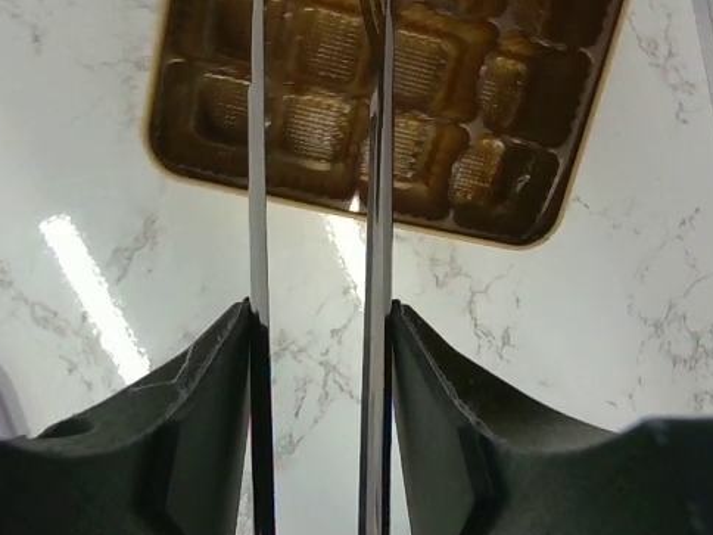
The gold box at (227, 102): left or right of the hand? Reply in plain English.
To grasp the gold box at (227, 102), the jaws have to slide left.

How much reach is still needed along the approach axis to get level with the gold box at (227, 102)? Reply in plain English.
The fingertips would draw level with the gold box at (227, 102) after a forward move of 14.4 cm.

